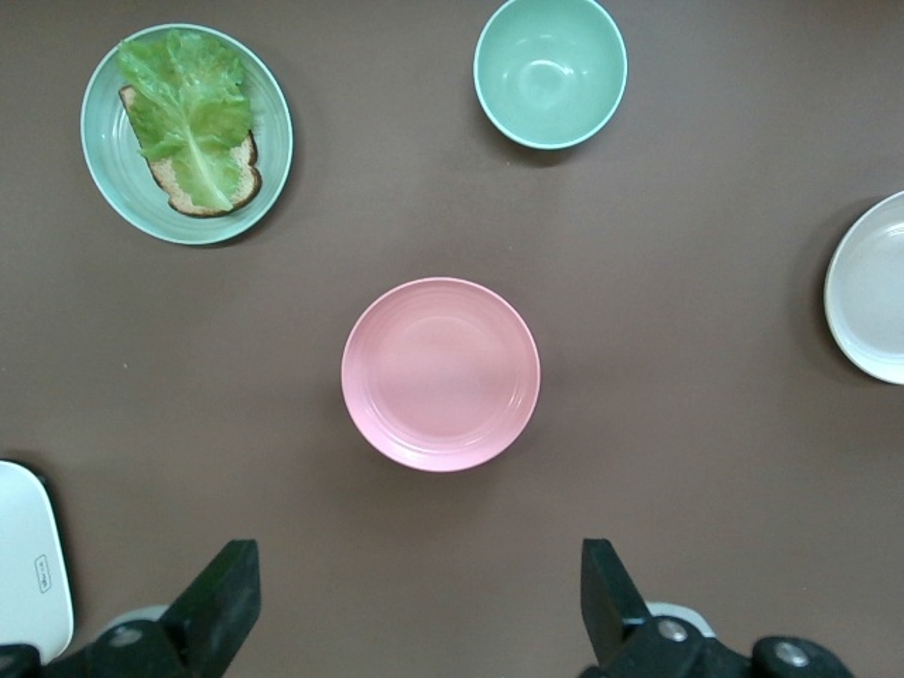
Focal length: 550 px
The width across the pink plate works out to 0.197 m.
